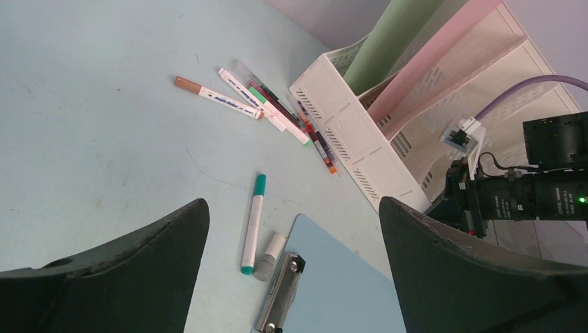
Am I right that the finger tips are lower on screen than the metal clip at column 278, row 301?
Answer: no
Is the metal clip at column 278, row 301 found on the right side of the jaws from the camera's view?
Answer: no
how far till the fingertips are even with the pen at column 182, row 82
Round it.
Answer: about 23 cm
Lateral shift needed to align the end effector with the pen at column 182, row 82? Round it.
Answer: 14 cm left
